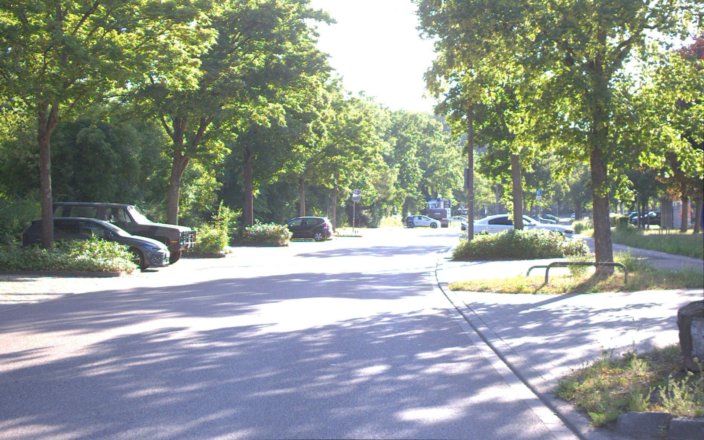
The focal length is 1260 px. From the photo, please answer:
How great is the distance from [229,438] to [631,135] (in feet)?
60.3

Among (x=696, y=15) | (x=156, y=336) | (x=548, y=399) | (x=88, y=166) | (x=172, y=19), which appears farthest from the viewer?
(x=88, y=166)

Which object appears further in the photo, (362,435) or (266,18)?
(266,18)

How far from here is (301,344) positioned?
1397cm

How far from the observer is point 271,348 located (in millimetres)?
13472

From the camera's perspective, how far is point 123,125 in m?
55.4

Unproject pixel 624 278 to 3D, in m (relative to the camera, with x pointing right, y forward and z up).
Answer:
(5.12, 23.46, -1.16)

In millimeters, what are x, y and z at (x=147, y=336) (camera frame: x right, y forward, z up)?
(-2343, 14577, -1393)

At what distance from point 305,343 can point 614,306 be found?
6.33m

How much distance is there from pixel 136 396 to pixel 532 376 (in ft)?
12.1

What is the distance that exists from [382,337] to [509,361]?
2501 millimetres

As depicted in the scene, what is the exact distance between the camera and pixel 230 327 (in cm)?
1579

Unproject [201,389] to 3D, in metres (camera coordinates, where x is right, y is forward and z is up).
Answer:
(-1.22, 10.38, -1.43)

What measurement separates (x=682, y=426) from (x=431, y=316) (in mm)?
9789

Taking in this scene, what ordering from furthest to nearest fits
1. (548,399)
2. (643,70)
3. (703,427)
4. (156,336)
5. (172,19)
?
(172,19) > (643,70) > (156,336) > (548,399) > (703,427)

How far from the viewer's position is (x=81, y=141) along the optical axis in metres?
54.3

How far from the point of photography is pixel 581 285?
22.9m

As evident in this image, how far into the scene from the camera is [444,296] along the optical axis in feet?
73.6

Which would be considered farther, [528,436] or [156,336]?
[156,336]

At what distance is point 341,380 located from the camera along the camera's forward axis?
1102 cm

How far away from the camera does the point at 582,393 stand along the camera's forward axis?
32.9ft

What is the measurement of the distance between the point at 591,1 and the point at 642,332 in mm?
8348

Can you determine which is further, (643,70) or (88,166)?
(88,166)
